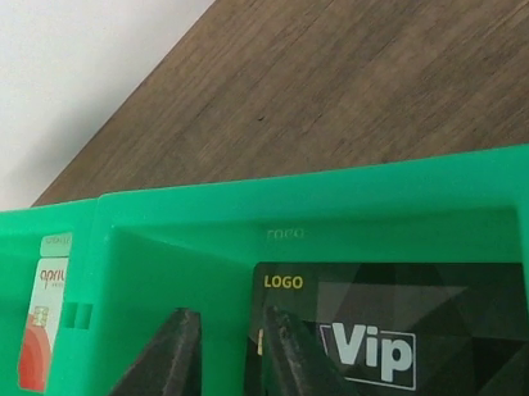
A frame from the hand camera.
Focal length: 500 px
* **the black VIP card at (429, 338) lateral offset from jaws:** 2.1 inches to the right
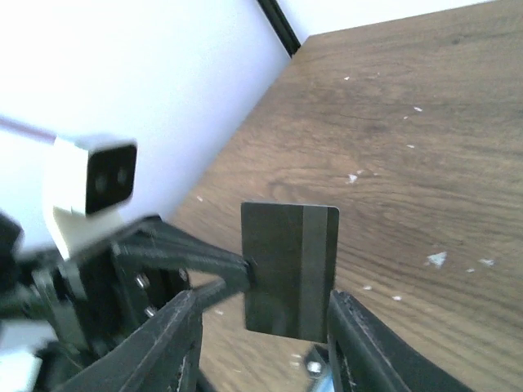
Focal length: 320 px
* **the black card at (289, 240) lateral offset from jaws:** 0.5 inches to the right
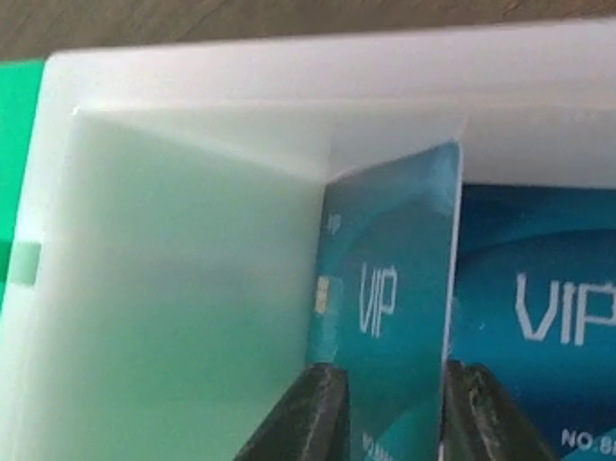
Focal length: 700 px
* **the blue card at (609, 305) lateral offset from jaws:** 1.6 inches to the right
